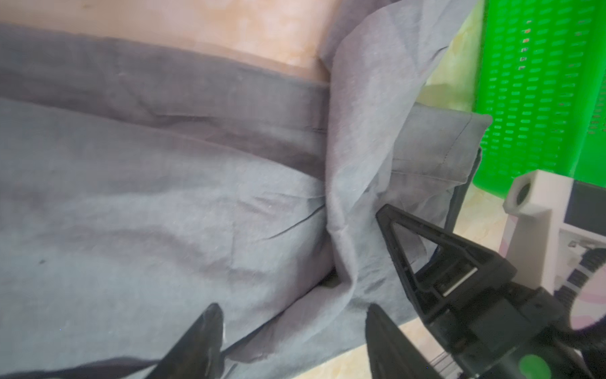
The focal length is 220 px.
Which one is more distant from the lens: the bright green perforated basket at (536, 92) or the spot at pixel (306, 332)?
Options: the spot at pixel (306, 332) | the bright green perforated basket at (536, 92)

the bright green perforated basket at (536, 92)

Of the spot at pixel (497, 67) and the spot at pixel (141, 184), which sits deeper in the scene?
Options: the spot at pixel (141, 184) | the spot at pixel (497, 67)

the spot at pixel (497, 67)

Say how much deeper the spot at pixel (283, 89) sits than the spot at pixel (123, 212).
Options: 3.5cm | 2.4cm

3.5cm

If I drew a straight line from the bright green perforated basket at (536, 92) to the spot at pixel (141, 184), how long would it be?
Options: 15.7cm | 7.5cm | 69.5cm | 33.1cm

33.1cm

